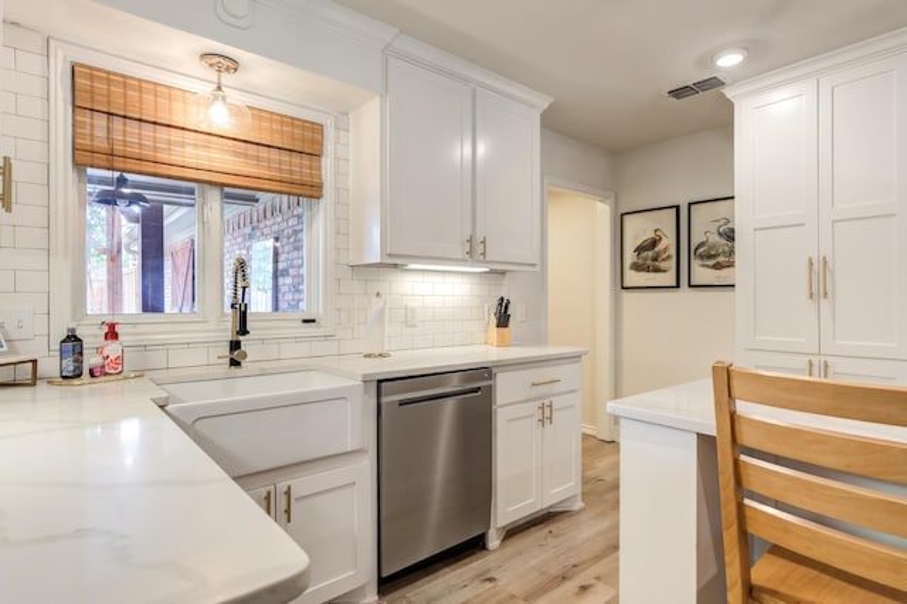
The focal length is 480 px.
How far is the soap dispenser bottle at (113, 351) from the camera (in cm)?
182.9
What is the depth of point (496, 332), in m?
3.04
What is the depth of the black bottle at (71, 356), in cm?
172.4
